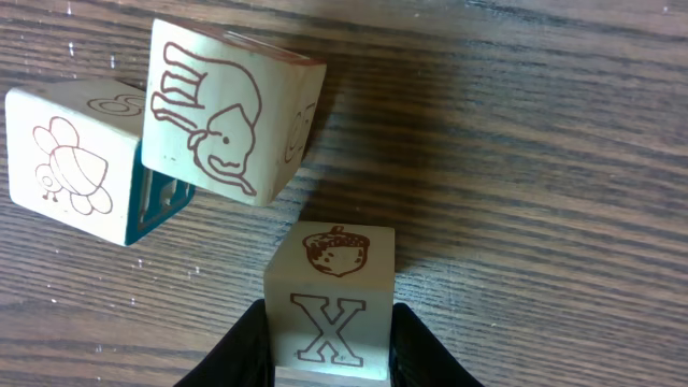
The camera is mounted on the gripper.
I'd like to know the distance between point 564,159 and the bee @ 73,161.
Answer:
4.7 in
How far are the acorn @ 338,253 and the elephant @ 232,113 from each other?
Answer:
1.7 in
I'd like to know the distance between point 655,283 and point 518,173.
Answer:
2.0 in
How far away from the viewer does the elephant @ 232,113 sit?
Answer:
2.7 in
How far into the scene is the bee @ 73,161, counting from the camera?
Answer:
3.0 in
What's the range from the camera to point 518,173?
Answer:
3.7 in
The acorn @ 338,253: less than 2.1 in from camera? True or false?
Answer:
False
